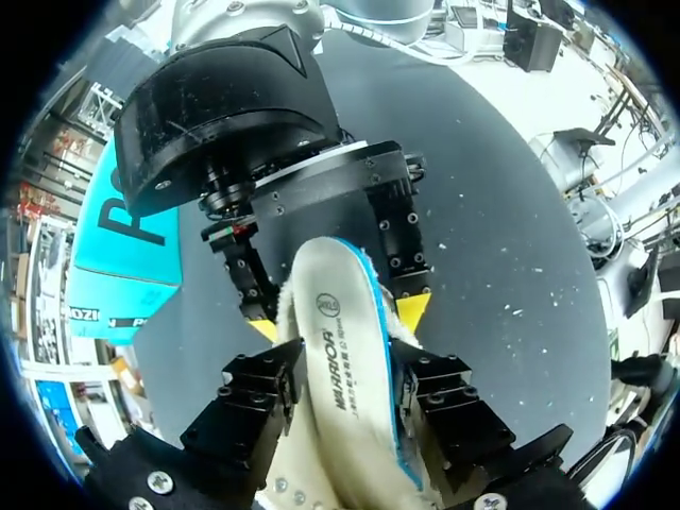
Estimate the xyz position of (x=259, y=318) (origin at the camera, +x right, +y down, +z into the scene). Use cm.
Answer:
(-5.8, 3.5, 13.3)

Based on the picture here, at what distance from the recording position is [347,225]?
173 mm

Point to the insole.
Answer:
(340, 352)

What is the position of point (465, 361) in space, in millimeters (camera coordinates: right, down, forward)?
(82, 69, 133)

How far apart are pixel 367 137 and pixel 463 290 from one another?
155 millimetres

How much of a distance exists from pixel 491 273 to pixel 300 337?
13.5 cm

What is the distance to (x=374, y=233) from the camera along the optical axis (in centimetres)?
16.6

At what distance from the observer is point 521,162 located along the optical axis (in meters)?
0.140

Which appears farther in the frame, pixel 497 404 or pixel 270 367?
pixel 497 404

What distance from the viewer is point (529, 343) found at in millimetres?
119

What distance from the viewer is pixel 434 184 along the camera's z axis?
16.0 cm

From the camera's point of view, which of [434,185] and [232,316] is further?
[232,316]

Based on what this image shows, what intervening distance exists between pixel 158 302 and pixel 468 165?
15.30 inches

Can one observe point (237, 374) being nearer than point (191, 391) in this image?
Yes

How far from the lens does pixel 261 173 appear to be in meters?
0.097

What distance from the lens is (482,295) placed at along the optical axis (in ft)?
0.450

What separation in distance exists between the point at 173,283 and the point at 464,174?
0.326m

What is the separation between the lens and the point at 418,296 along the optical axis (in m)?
0.113
